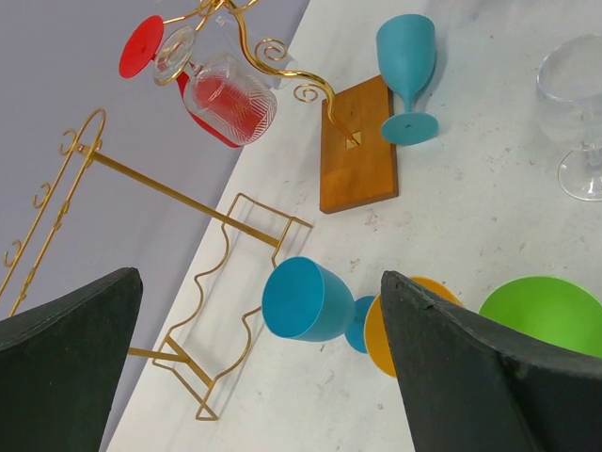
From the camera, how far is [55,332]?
0.088m

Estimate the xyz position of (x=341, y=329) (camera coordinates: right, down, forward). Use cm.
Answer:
(4.2, 10.8, 43.1)

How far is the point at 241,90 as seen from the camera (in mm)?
392

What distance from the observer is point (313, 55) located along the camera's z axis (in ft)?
2.635

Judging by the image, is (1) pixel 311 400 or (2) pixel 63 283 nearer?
(1) pixel 311 400

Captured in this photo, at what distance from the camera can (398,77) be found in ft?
1.894

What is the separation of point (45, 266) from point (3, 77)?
279 mm

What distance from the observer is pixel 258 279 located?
26.72 inches

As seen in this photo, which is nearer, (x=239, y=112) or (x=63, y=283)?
(x=239, y=112)

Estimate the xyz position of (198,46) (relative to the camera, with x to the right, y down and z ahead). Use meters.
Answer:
(-0.094, -0.165, 0.369)

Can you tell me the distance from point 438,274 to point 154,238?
0.502 metres

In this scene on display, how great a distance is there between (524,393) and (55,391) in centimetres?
9.5

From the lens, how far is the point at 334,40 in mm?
781

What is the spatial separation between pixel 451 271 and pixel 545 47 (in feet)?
1.010

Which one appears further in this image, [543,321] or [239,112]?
[239,112]

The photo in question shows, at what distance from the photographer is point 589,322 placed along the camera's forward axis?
0.275m

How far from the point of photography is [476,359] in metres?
0.080
